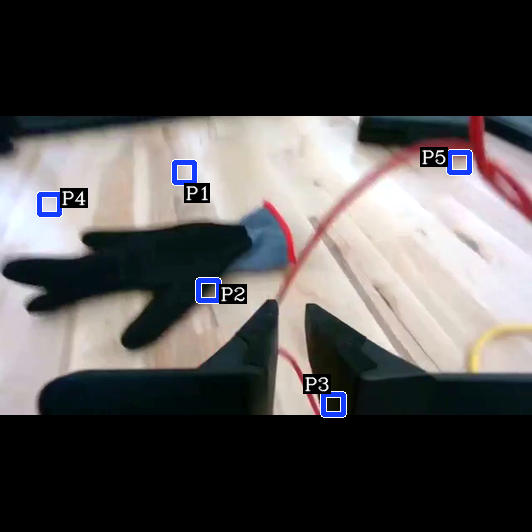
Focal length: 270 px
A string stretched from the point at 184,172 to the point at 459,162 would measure 37.2 centimeters.
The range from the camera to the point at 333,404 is 7.4 centimeters.
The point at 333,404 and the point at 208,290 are 16.5 centimeters apart.
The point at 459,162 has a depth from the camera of 36.2 centimeters.
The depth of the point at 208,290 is 22.4 centimeters.
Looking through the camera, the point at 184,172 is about 35.4 centimeters away.
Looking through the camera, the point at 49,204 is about 31.2 centimeters away.
